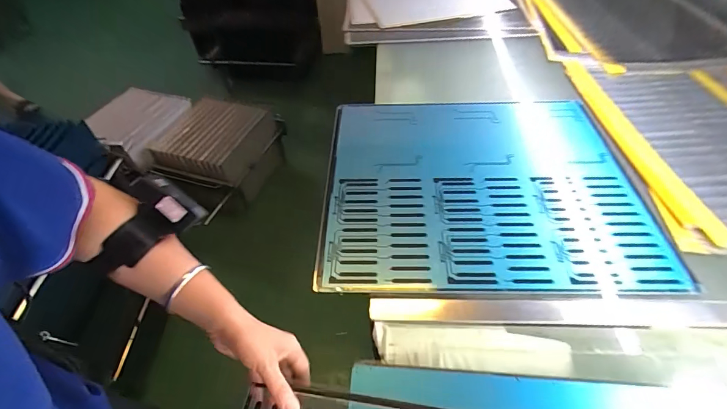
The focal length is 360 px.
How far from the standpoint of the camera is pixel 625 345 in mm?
428

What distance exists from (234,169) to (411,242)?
1.352 metres

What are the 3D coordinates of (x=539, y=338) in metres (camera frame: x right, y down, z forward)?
(0.214, 0.163, 0.438)

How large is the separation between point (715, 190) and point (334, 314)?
1110 millimetres

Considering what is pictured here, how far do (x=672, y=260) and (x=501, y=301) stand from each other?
0.818 feet

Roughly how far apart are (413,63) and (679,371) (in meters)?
1.052

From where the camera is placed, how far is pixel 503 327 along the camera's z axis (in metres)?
0.448

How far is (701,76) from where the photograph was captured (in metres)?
0.802

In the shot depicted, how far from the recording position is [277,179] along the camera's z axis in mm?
1696

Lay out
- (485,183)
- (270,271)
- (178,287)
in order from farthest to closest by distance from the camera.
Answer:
(270,271) > (485,183) > (178,287)

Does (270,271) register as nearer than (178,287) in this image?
No

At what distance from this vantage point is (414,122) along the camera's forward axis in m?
0.755

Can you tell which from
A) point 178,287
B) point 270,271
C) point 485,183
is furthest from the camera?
point 270,271

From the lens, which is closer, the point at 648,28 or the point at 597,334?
the point at 597,334

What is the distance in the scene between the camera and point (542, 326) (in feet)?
1.461

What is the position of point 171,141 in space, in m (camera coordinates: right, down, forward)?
(-0.899, -0.293, 1.683)

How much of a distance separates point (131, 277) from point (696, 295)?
2.209 ft

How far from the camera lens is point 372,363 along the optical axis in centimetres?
42.4

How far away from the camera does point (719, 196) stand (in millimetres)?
565

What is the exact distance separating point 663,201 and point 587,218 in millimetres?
131

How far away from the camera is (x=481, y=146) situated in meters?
0.672

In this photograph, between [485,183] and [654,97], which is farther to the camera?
[654,97]

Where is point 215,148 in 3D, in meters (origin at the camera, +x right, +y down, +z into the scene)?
(-0.658, -0.251, 1.597)
